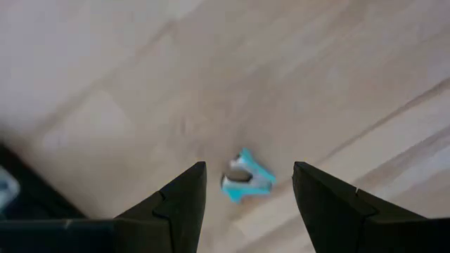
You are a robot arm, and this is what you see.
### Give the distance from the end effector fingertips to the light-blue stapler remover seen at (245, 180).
0.119 m

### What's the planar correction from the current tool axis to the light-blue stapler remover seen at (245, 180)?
0.008 m to the right, 0.069 m down

